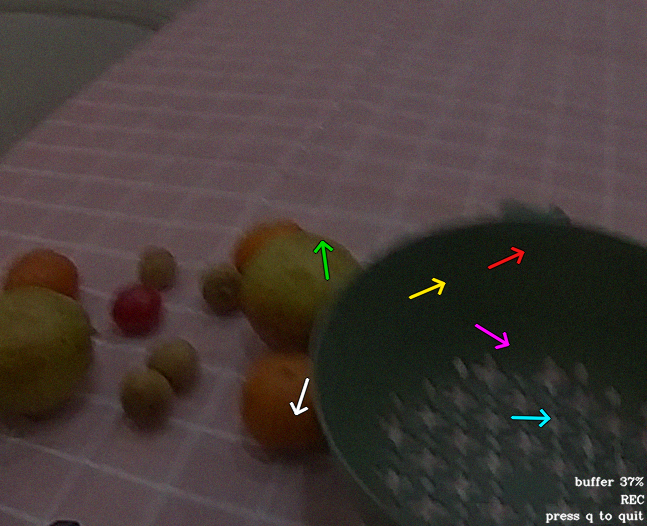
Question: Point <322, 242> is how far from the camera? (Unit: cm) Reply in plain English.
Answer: 37.1 cm.

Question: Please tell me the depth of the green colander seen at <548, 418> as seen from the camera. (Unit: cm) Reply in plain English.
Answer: 35.0 cm.

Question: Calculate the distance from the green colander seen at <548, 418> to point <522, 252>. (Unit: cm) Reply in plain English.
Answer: Somewhere around 8.2 cm.

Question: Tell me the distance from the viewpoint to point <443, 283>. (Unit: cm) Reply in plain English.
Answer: Point <443, 283> sits about 34.7 cm away.

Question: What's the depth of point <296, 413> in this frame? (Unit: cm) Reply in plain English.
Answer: Approximately 32.2 cm.

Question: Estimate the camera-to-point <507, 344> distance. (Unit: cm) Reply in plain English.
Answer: It's 36.7 cm away.

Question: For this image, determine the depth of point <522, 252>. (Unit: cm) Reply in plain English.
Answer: Maybe 34.7 cm.

